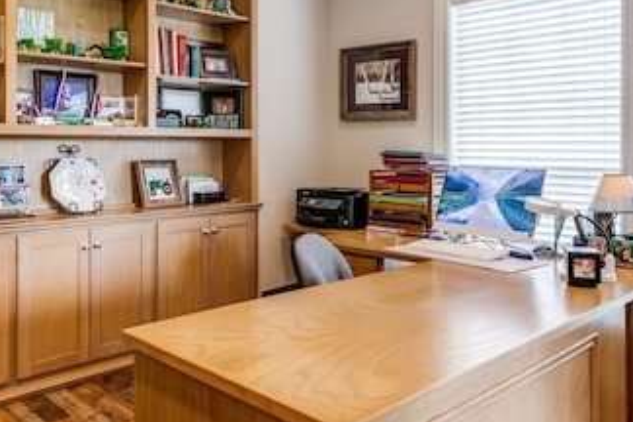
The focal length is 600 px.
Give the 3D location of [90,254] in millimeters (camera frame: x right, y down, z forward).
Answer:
(-1145, 218, 2964)

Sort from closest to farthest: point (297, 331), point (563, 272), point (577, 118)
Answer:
point (297, 331), point (563, 272), point (577, 118)

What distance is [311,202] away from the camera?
384 centimetres

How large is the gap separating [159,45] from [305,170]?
1408mm

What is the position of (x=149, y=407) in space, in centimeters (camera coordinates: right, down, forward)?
(-45, 51, 160)

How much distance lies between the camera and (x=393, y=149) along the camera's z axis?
3.97m

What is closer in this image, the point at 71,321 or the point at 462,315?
the point at 462,315

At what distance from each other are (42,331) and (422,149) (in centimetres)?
242

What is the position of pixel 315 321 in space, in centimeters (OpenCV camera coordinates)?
(-1, 31, 175)

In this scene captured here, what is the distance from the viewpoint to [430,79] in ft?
12.2

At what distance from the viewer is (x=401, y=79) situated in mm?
3847

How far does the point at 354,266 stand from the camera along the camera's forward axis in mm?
3247

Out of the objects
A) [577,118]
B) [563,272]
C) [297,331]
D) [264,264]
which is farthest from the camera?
[264,264]

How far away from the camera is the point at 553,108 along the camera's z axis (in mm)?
3299

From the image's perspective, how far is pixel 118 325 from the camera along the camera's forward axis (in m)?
3.14

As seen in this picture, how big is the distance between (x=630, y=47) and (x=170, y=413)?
107 inches

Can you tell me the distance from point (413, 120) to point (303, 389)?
280cm

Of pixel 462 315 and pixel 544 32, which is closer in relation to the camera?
pixel 462 315

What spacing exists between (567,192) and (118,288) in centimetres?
241

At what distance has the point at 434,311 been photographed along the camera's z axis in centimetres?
190

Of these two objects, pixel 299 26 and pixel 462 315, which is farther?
pixel 299 26

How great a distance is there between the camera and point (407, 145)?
3896 millimetres

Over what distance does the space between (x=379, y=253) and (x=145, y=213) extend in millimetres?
1261
